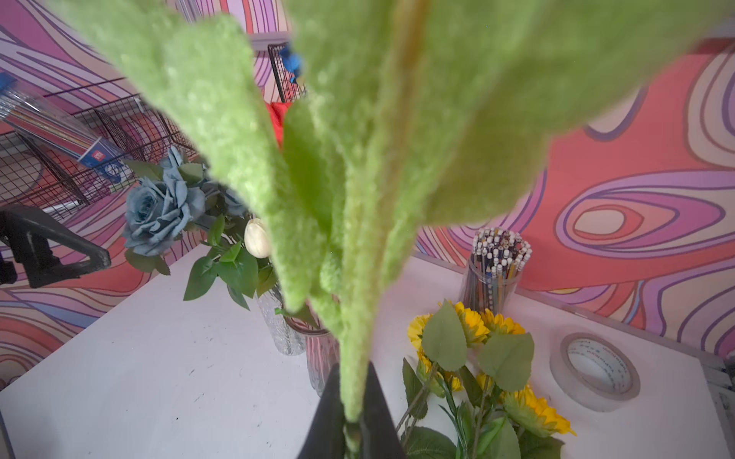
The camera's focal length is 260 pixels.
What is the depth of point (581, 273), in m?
0.508
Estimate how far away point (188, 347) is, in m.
0.543
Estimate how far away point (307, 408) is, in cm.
44.2
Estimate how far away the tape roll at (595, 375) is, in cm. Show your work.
Real span: about 10.9 cm
Edge pixels: (571, 398), (616, 347)
Span in pixels = sqrt((616 - 571)^2 + (398 - 347)^2) = 68 px
Distance from the camera = focal length * real span / span in pixels = 260 * 10.9 / 68 = 41.7 cm
